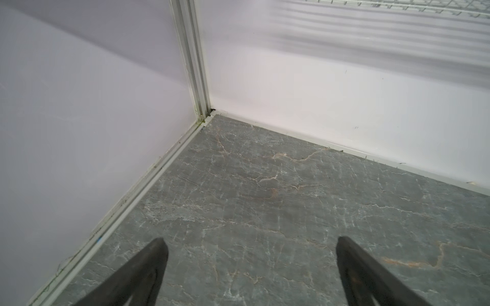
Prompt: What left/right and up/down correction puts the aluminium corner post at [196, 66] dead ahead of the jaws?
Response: 4.8 in to the left; 2.8 in up.

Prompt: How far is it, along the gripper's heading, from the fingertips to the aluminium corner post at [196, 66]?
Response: 16.0 in.

